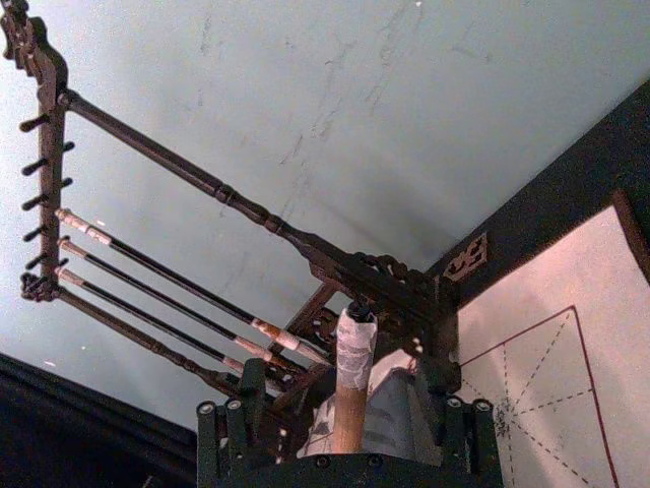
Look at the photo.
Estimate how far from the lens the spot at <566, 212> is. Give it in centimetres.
26.2 centimetres

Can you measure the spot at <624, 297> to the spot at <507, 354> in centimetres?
7.5 centimetres

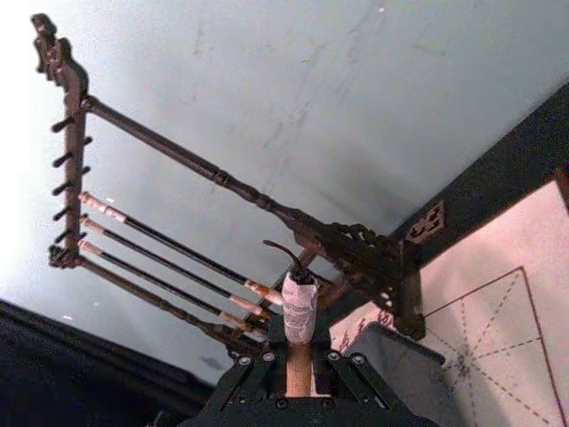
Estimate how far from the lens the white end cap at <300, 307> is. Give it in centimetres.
14.3 centimetres

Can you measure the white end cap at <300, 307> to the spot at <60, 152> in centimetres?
50.5 centimetres

